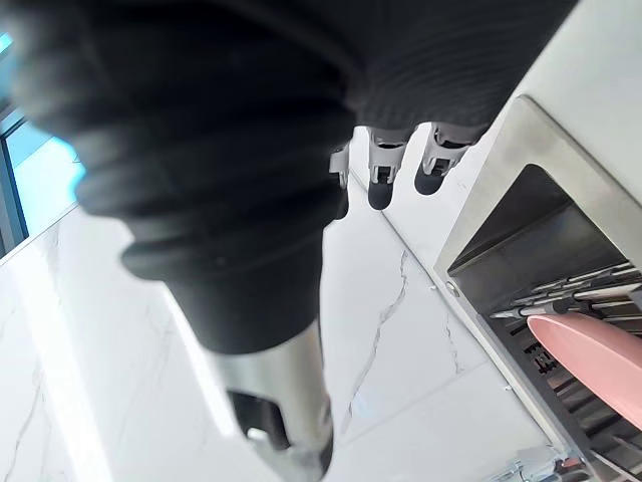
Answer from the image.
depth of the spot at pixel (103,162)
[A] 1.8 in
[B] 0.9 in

[A] 1.8 in

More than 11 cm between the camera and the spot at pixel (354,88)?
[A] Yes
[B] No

[B] No

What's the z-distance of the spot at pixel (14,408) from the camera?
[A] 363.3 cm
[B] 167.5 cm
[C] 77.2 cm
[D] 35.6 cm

[C] 77.2 cm

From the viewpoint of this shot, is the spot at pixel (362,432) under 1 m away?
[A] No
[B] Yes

[B] Yes

